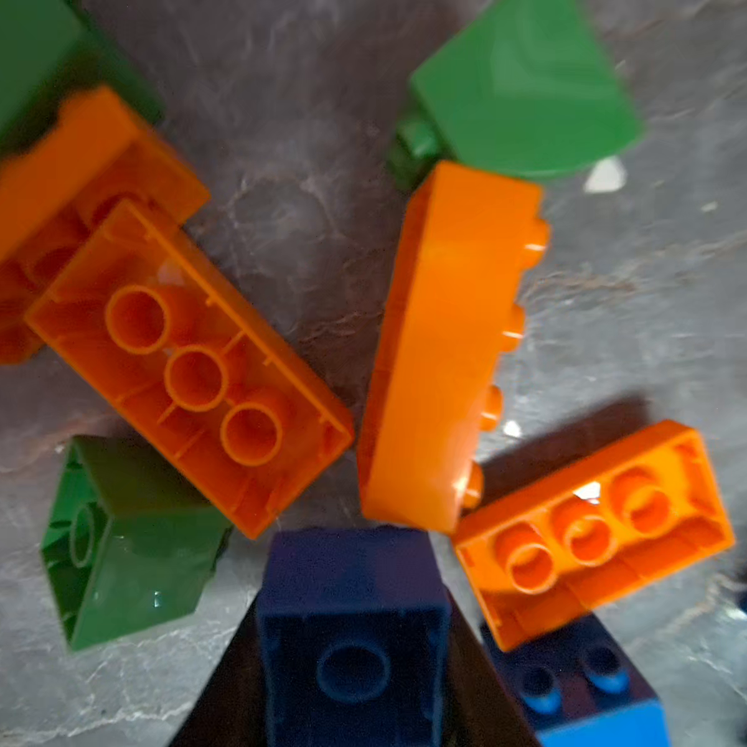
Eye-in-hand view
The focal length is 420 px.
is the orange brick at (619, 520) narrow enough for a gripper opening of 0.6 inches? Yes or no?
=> no
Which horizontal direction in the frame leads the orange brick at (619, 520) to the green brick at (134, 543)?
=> left
